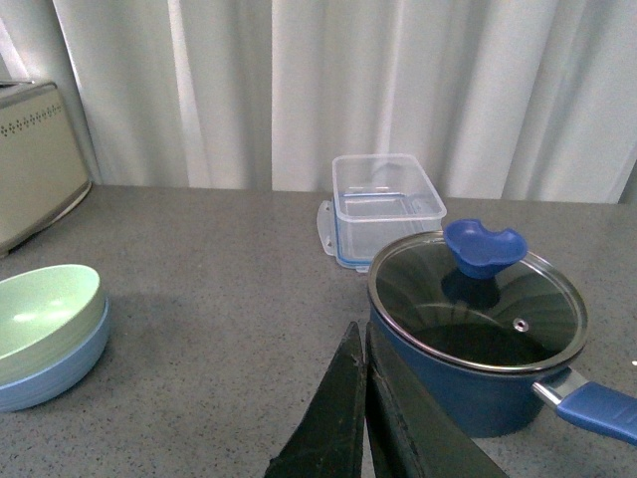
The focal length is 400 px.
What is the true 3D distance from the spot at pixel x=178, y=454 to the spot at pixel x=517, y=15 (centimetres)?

63

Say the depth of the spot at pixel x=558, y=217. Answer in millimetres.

628

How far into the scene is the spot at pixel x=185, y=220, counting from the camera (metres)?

0.61

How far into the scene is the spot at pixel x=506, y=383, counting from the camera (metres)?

0.26

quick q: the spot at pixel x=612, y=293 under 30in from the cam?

yes

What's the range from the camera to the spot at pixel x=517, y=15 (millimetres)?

518

